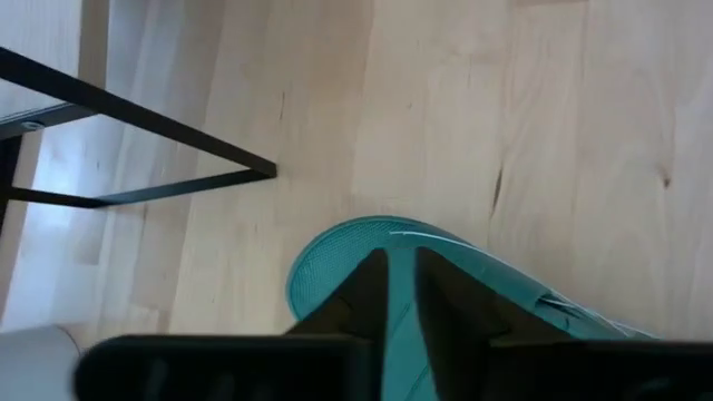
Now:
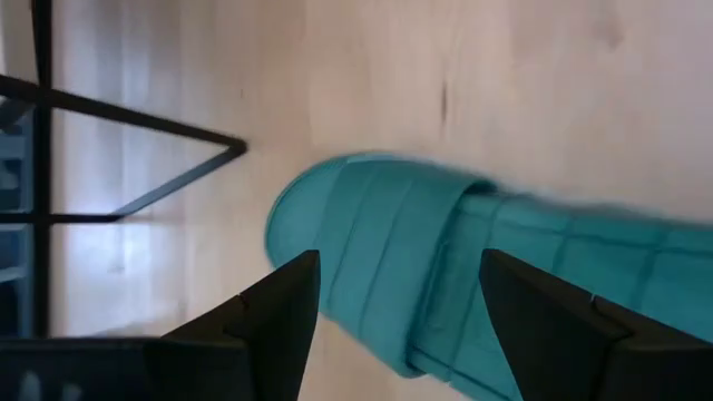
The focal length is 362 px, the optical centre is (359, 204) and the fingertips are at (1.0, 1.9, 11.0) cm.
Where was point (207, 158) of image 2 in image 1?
[223, 172]
